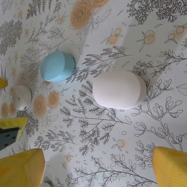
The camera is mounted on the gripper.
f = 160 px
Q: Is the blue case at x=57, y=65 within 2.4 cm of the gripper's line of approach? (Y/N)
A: N
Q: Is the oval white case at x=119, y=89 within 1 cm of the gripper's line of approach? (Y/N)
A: N
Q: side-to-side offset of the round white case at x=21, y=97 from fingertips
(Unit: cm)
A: Roughly 14.0 cm left.
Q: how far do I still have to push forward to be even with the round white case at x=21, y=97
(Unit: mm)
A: 195 mm from the fingertips.
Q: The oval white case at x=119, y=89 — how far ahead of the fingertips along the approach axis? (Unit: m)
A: That'd be 0.079 m.
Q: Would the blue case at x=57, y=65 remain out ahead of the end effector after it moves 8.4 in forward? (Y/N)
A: N
